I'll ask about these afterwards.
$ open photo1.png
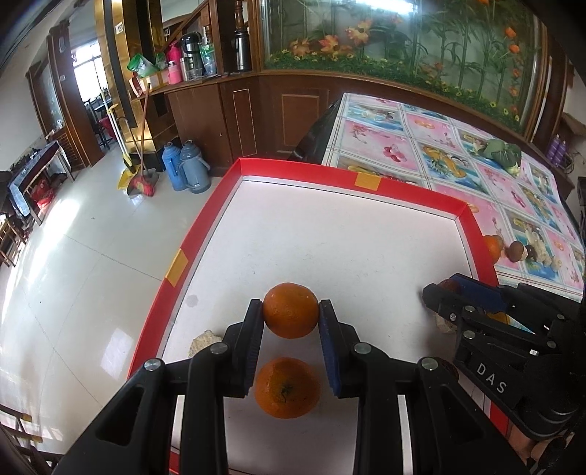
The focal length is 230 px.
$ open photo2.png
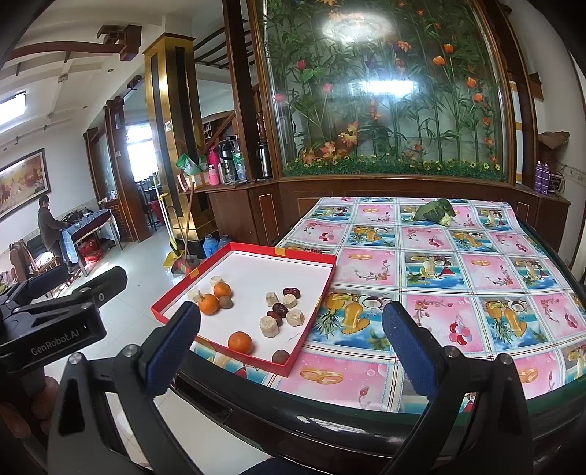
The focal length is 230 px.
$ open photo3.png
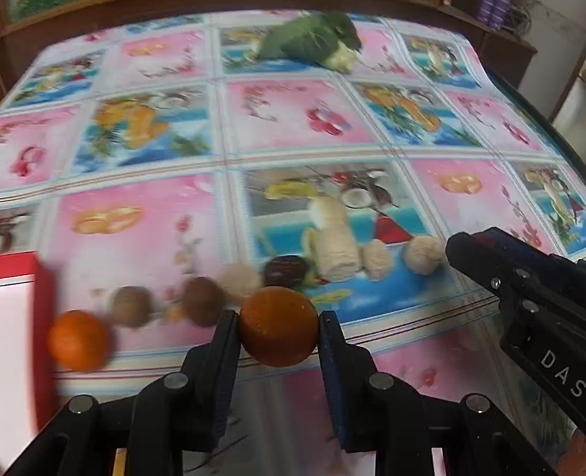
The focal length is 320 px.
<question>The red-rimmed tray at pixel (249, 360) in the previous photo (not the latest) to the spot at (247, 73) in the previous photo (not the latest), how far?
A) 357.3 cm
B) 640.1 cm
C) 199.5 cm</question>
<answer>C</answer>
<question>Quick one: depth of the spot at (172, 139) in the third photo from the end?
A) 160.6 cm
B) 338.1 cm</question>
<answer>A</answer>
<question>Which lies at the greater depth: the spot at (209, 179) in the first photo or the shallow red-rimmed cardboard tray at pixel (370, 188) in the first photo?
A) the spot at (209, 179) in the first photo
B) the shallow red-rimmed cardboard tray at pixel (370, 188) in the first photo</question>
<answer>A</answer>
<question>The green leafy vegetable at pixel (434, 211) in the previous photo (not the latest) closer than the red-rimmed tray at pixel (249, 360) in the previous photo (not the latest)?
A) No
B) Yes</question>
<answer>A</answer>
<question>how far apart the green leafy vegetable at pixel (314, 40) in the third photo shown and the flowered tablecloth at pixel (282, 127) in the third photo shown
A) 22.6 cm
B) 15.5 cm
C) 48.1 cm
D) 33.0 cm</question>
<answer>B</answer>
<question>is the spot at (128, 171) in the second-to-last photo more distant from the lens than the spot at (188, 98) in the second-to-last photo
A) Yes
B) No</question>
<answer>A</answer>
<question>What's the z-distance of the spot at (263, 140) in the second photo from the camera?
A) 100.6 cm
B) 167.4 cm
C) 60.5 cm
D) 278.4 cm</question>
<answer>B</answer>
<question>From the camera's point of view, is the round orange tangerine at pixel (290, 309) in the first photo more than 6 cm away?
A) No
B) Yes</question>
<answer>B</answer>
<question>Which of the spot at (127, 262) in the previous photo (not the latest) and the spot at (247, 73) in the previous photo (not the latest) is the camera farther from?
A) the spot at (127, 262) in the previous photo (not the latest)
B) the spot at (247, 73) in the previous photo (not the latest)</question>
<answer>A</answer>
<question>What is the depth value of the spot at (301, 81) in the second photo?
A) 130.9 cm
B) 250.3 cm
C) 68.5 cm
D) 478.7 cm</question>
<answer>A</answer>
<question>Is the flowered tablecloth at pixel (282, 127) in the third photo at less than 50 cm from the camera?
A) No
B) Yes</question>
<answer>B</answer>
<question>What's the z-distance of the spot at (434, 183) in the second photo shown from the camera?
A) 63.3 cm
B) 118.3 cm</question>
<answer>B</answer>
